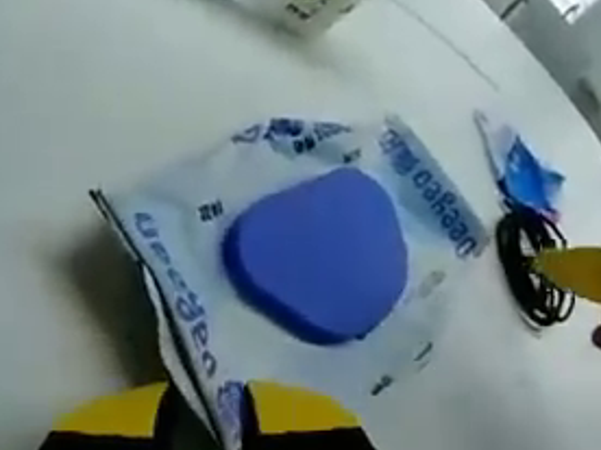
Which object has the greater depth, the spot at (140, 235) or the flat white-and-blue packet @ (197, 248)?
The flat white-and-blue packet @ (197, 248)

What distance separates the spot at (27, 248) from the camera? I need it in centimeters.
Roughly 13.3 centimeters

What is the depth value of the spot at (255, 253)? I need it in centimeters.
Roughly 17.7 centimeters

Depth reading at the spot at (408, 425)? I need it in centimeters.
Roughly 20.6 centimeters

